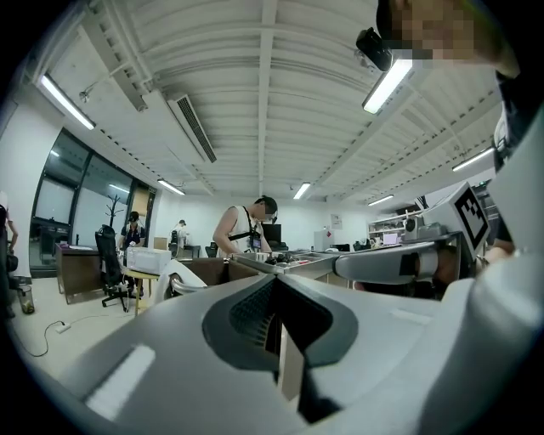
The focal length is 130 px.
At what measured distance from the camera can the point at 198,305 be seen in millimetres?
56

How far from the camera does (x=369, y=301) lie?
0.179ft

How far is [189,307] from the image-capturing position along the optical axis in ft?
0.172

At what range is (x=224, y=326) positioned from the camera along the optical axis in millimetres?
45

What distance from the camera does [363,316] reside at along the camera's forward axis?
0.147 ft

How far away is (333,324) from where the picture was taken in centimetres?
4.5

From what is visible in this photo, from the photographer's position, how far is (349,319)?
1.78 inches

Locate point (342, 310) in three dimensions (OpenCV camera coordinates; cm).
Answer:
(3.6, 5.1, 5.3)

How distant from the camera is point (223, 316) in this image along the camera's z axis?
2.01 inches

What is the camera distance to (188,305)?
0.054 meters
